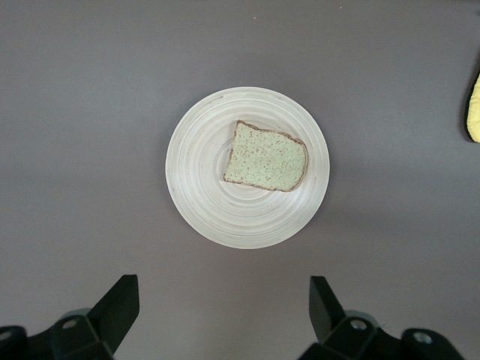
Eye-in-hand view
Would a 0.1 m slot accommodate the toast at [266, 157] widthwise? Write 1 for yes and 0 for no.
0
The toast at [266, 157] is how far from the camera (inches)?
About 21.2 in.
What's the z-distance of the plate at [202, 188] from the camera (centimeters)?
56.7 cm.
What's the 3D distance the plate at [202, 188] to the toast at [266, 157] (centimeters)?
Close to 13.8 cm.
